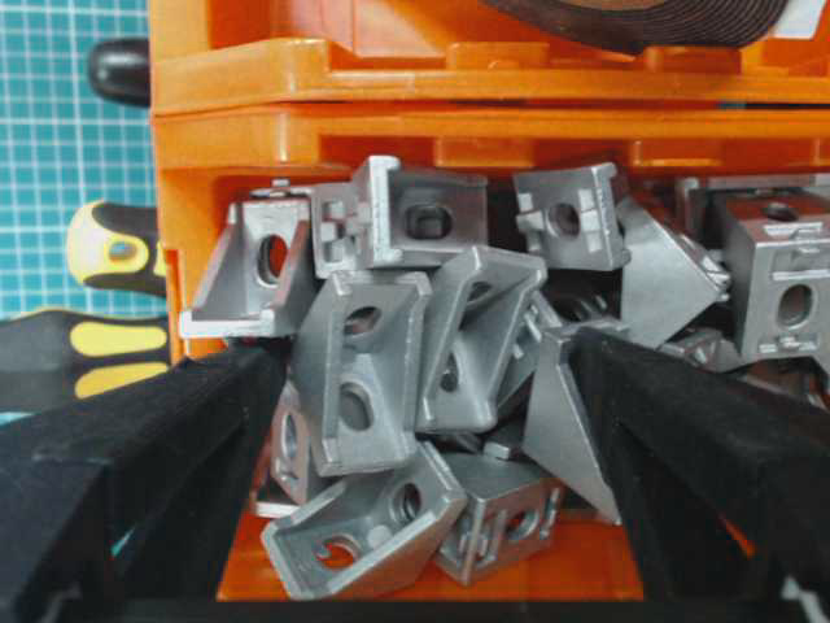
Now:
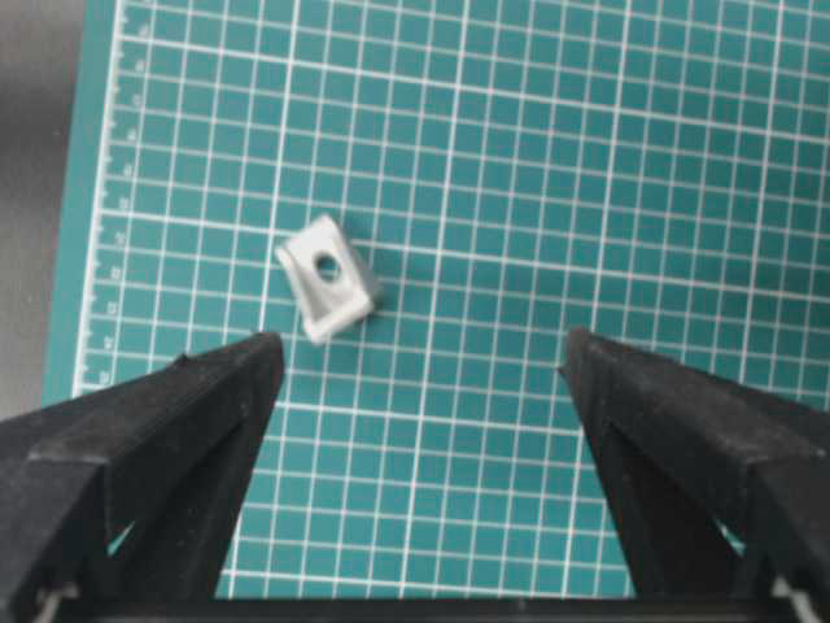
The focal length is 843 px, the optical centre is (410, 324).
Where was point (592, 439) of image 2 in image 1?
on the gripper
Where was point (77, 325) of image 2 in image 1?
out of view
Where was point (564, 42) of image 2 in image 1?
out of view
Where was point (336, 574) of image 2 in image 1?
out of view
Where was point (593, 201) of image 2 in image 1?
out of view
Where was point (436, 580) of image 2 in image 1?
out of view
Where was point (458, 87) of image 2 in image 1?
out of view
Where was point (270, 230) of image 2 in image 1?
out of view
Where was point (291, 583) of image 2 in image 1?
out of view
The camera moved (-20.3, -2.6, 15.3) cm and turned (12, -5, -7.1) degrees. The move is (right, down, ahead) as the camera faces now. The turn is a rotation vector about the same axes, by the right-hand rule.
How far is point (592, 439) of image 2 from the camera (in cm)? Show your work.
In image 1: it moves with the camera, so can't triangulate
Depth by eye ≈ 14.2 cm
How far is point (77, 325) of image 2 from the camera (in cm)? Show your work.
In image 1: out of view, so can't triangulate
Depth by eye ≈ 22.8 cm
